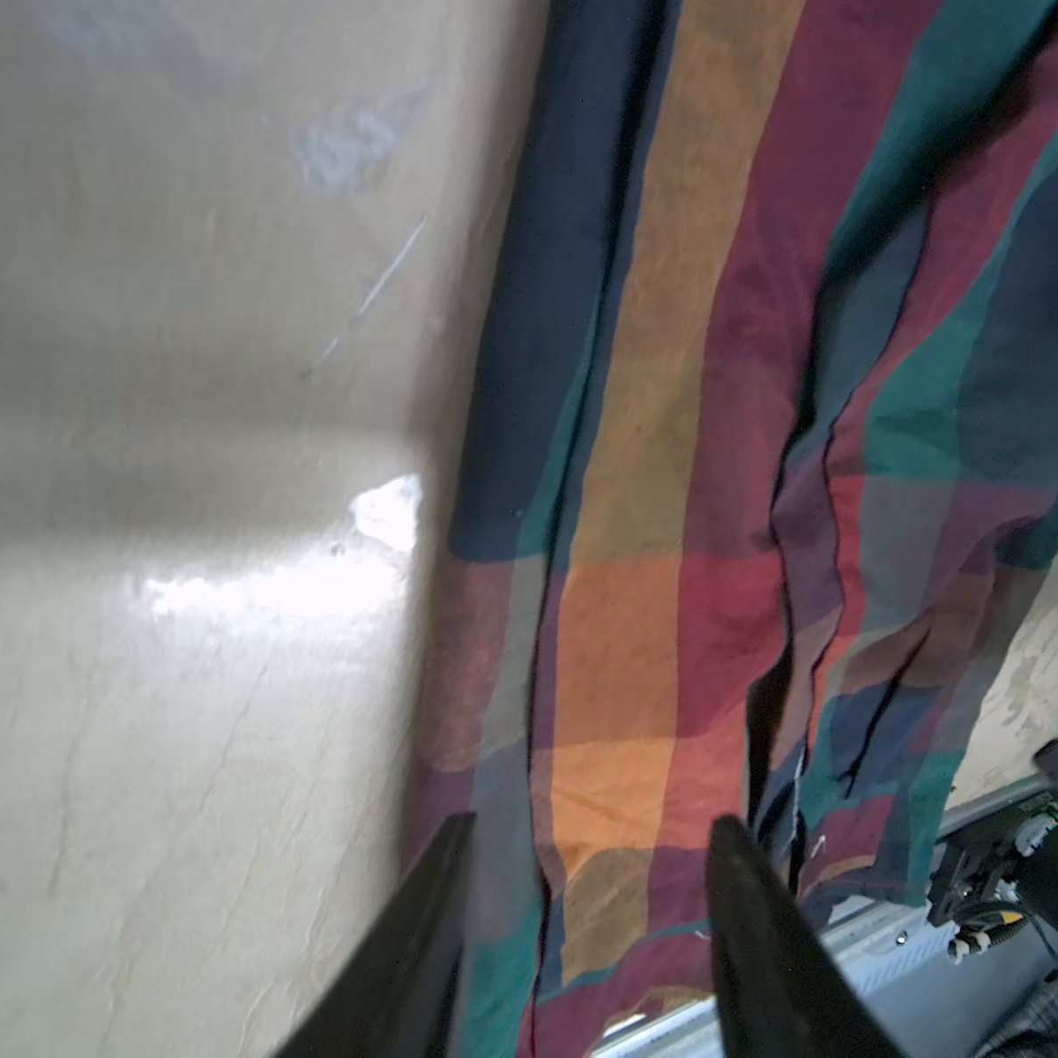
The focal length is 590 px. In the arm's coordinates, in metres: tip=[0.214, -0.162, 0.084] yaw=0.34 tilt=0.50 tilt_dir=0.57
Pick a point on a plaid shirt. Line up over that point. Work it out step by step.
Plaid shirt: pixel (786, 413)
Where the gripper would land: (470, 653)
Error right in the picture: about 0.095 m
Error up in the picture: about 0.047 m
Picture right, in the arm's axes = (cos(yaw), sin(yaw)) = (cos(0.34), sin(0.34)) = (0.943, 0.333)
Picture up, in the arm's axes = (-sin(yaw), cos(yaw)) = (-0.333, 0.943)
Move = error right * picture right + error up * picture up = 0.095 * (0.943, 0.333) + 0.047 * (-0.333, 0.943) = (0.074, 0.076) m
Target = tip + move = (0.214, -0.162) + (0.074, 0.076) = (0.288, -0.086) m
Distance to move = sqrt(0.074^2 + 0.076^2) = 0.106 m
Lined up already (within 0.02 m)? 0.106 >= 0.02, so no
